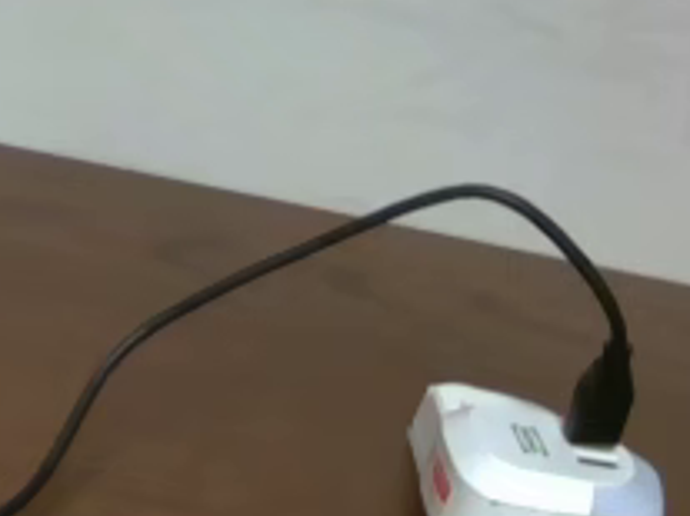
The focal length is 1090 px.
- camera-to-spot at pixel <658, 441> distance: 503 millimetres
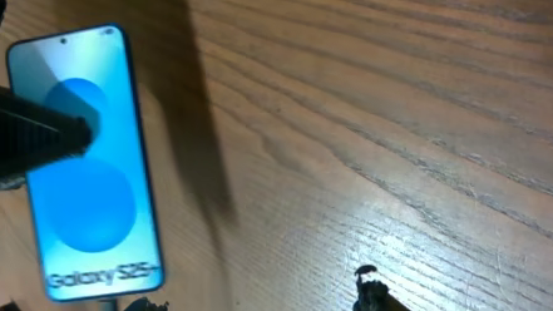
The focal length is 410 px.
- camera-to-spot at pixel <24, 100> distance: 219 millimetres
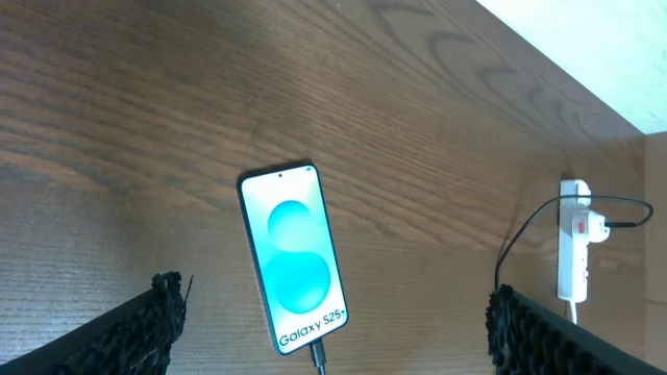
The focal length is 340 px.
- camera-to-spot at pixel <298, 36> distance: 319 millimetres
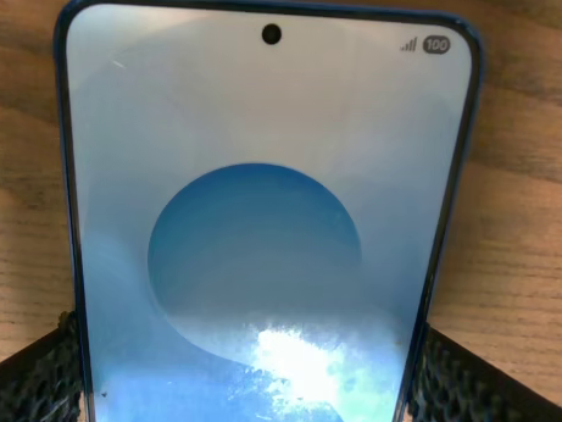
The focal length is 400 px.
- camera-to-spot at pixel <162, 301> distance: 83 millimetres
